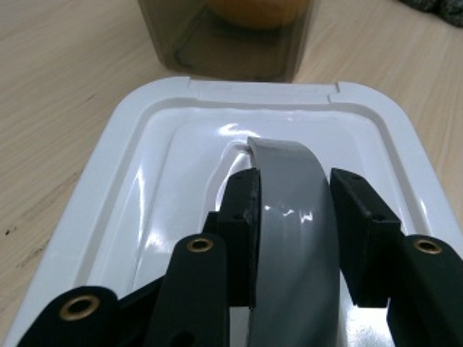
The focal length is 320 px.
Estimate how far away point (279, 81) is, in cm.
26.3
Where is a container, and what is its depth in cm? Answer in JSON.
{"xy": [233, 39], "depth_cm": 23.8}
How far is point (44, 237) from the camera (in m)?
0.176
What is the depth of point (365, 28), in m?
0.343
